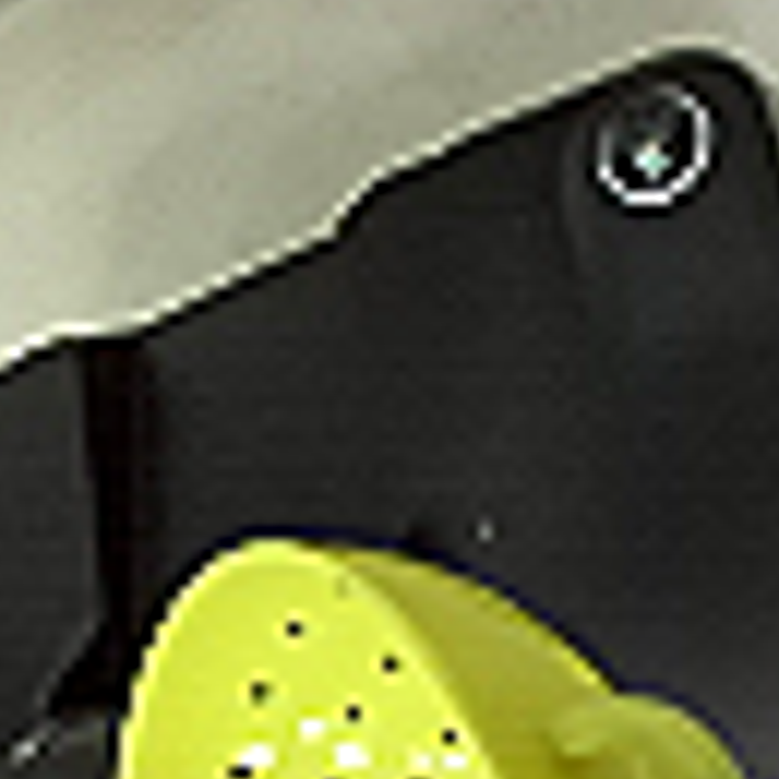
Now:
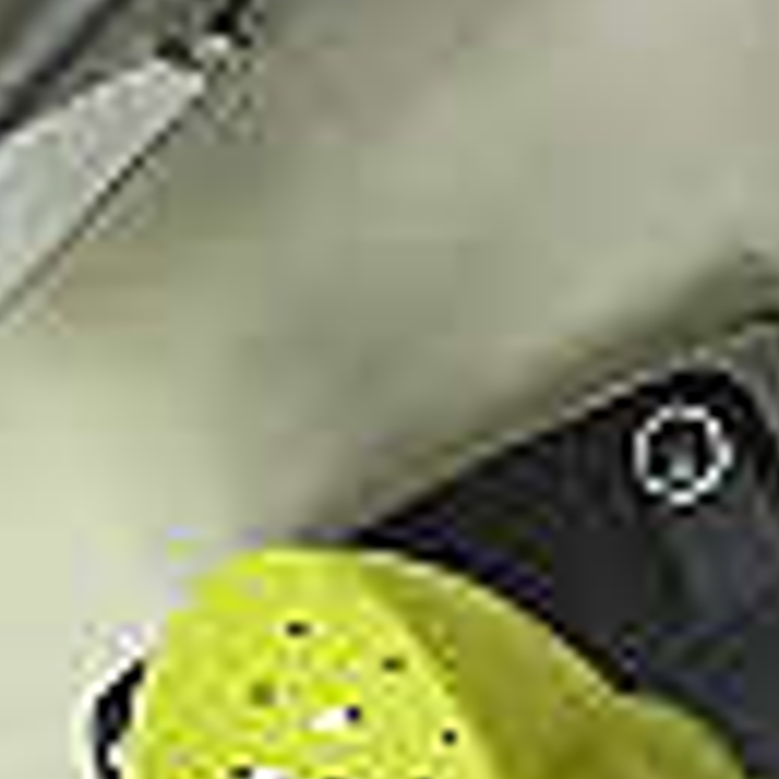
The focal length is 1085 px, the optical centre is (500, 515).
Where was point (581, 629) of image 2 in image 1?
[482, 361]
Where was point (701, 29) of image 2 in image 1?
out of view
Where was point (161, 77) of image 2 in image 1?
out of view
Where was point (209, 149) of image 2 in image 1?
out of view
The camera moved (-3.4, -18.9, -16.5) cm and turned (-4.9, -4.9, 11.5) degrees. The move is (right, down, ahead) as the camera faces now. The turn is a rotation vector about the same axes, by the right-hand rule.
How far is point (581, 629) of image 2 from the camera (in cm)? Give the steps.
Match in image 1: (482, 361)
Lens distortion: small
With the camera's turn undone = (482, 361) rotated by (4.9, 4.9, -11.5) degrees = (534, 263)
Disparity in y = 263 - 629 = -366 px
Pixels from centre = 263 - 515 = -252 px
Depth = (focal length × move down - pixels from centre × move ahead) / disparity = (1085 × (-18.9) - (-252) × (-16.5)) / (-366) = (-20506.5 - 4158) / (-366) = -24664.5 / (-366) = 67.4 cm
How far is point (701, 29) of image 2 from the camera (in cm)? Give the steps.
Match in image 1: out of view, so can't triangulate
Depth ≈ 88.6 cm
